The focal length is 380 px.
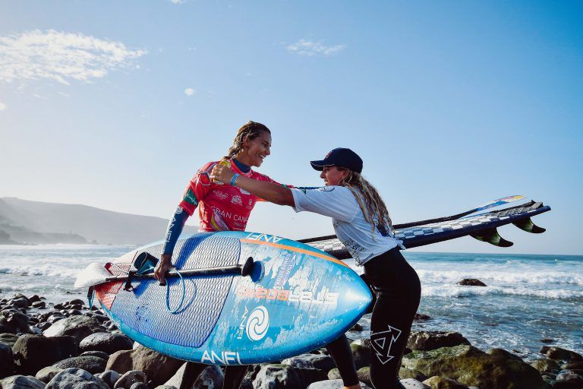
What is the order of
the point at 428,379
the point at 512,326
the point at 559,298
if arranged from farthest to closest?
1. the point at 559,298
2. the point at 512,326
3. the point at 428,379

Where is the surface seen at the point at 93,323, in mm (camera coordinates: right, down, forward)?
(-3456, 2249, 6695)

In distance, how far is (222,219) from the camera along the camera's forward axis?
134 inches

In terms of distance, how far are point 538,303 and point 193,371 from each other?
1375 centimetres

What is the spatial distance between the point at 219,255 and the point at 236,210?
0.42 meters

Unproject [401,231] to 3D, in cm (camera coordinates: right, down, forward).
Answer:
(119, 40, 412)

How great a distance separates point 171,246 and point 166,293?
0.43m

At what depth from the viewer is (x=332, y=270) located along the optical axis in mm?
2625

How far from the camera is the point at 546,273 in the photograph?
26.2 metres

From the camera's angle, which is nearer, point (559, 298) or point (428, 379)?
point (428, 379)

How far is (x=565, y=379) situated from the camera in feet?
17.4

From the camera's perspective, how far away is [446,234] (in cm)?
371

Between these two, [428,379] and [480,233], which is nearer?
[480,233]

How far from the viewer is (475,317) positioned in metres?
10.1

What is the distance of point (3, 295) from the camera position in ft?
42.1

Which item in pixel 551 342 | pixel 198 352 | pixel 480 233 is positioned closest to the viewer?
pixel 198 352

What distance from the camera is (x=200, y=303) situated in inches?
123

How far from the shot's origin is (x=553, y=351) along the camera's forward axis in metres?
6.59

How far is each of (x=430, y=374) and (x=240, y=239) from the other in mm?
3791

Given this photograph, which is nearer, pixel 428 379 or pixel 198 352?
pixel 198 352

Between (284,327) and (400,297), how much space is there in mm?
807

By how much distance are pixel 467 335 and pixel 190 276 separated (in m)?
6.98

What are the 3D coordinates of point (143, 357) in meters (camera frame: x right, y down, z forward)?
(-1.75, 1.92, 4.52)
